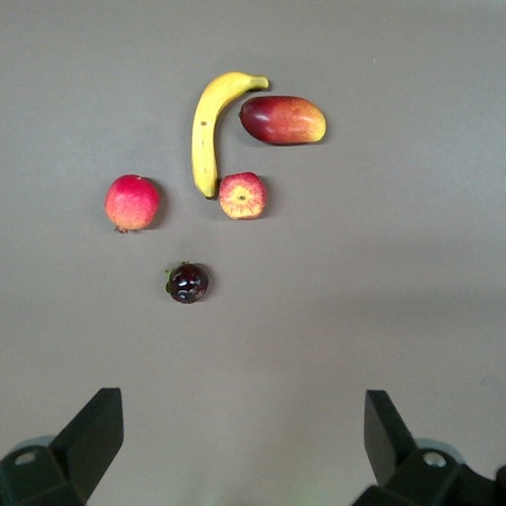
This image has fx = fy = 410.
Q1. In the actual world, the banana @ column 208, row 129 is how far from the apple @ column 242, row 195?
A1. About 11.0 centimeters

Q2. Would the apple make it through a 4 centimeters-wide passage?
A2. No

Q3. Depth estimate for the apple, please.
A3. About 56.9 centimeters

